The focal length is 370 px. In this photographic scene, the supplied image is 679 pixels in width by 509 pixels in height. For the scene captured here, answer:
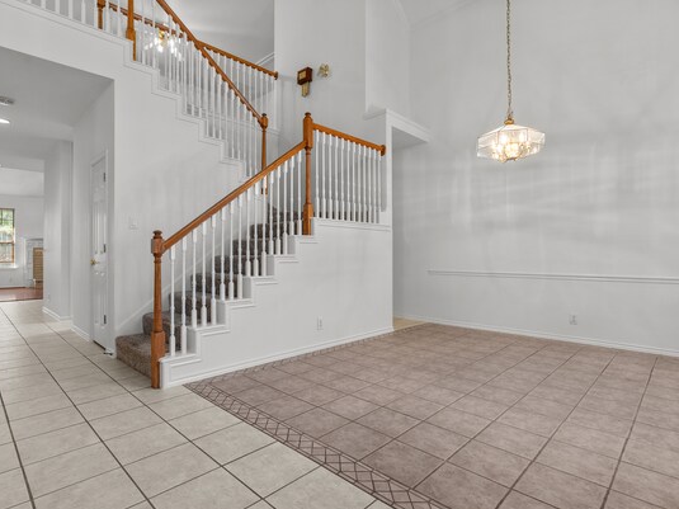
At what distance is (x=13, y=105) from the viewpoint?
4.43 meters

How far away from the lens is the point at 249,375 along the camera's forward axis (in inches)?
132

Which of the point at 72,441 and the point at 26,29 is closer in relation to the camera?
the point at 72,441

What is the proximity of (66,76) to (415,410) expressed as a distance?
461 centimetres

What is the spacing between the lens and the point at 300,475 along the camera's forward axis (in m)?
1.86

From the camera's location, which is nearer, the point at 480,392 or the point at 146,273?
the point at 480,392

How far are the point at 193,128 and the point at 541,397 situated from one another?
15.0 feet

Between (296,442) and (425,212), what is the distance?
4.53m

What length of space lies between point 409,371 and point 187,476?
7.27ft

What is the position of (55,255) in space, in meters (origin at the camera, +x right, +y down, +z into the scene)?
(-5.17, 0.02, 6.57)

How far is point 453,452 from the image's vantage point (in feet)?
6.89

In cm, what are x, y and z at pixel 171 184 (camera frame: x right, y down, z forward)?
(-197, -82, 424)

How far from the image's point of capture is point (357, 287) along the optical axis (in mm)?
4763

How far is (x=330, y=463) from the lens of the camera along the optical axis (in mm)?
1963

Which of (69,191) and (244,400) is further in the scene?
(69,191)

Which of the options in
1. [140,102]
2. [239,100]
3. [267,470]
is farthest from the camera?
[239,100]

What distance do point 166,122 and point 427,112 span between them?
3.96 meters

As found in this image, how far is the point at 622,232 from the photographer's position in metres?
4.36

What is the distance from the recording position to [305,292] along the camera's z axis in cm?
413

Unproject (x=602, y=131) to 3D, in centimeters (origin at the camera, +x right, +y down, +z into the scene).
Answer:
(317, -149, 446)

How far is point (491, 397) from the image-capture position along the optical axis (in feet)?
9.50

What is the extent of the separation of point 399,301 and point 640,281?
3270 millimetres

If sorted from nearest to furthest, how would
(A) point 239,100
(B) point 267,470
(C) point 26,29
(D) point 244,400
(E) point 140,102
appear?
1. (B) point 267,470
2. (D) point 244,400
3. (C) point 26,29
4. (E) point 140,102
5. (A) point 239,100
